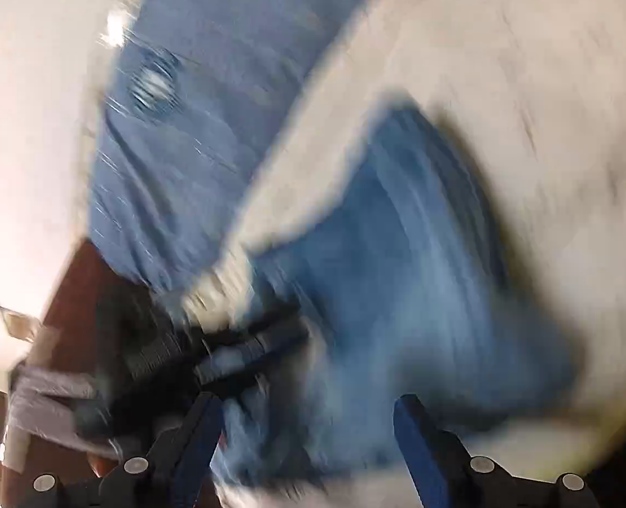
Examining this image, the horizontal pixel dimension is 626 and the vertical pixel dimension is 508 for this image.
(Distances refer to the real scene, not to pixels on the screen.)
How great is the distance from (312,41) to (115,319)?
46.1 cm

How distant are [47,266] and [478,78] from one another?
4.345 ft

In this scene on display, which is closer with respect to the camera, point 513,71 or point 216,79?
point 513,71

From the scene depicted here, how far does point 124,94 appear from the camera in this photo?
54.7cm

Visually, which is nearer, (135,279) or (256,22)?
(256,22)

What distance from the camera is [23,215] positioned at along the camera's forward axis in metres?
0.825

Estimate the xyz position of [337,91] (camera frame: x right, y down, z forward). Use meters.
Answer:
(0.033, -0.210, 0.393)

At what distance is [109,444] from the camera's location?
0.553 feet

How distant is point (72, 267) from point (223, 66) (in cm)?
73.1

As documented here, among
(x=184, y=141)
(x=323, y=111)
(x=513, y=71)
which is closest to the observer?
(x=513, y=71)

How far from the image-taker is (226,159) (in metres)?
0.581

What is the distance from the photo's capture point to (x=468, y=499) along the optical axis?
2.27 inches

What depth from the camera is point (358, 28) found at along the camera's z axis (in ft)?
1.233

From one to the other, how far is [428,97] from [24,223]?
124.0cm

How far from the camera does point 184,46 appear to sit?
18.34 inches

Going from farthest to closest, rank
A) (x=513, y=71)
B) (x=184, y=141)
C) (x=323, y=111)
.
1. (x=184, y=141)
2. (x=323, y=111)
3. (x=513, y=71)

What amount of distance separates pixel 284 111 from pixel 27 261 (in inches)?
43.32

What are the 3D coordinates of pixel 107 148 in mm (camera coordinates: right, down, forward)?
(-452, -255, 624)

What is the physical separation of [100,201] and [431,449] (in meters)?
0.858

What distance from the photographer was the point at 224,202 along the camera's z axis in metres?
0.625

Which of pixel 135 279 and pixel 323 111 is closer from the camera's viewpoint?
pixel 323 111

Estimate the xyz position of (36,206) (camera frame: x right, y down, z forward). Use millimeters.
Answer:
(-904, -200, 825)

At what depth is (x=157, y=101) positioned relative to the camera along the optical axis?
542 mm
